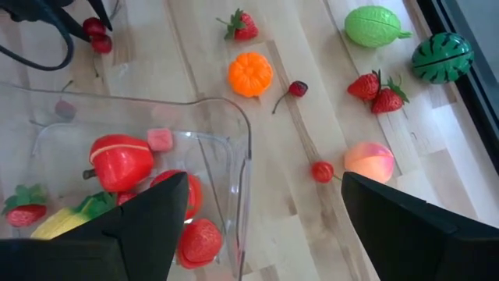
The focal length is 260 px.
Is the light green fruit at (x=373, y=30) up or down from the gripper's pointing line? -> up
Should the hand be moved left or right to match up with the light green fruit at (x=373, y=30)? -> right
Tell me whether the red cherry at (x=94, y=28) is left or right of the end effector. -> left
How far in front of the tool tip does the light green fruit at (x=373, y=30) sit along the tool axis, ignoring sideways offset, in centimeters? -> 24.4
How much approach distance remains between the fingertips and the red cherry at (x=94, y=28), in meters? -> 0.231
